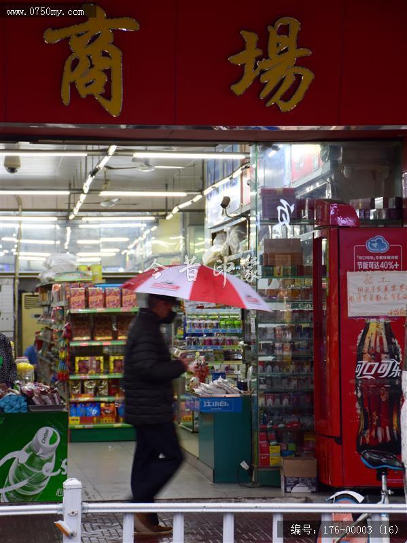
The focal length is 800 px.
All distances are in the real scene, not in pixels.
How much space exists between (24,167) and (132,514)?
15.4 m

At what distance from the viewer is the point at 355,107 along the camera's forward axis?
24.1 ft

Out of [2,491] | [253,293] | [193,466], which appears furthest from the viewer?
[193,466]

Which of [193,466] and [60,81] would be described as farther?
[193,466]

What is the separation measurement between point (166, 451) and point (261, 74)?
349 cm

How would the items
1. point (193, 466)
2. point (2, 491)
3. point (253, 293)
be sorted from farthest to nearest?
point (193, 466)
point (2, 491)
point (253, 293)

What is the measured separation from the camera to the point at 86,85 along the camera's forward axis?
276 inches

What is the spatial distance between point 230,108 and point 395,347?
2605 mm

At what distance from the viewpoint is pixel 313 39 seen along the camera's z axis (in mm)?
7219

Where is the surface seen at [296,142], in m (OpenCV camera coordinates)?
(0.92, -1.27, 7.90)

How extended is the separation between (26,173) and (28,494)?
12862 millimetres

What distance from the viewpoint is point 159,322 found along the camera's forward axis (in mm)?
5871

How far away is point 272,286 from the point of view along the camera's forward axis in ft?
25.8

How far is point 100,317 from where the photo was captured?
11180 mm

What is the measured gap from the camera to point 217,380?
8.45m

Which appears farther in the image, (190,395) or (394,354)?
(190,395)

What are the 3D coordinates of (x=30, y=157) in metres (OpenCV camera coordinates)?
(-3.63, -2.39, 16.80)

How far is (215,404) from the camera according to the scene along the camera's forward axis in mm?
8016

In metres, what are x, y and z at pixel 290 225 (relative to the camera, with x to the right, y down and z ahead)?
(0.85, -0.46, 7.85)

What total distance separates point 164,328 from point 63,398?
2.20 m

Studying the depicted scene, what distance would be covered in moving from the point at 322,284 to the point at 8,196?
15089 mm

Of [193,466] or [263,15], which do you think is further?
[193,466]

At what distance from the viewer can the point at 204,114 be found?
719cm
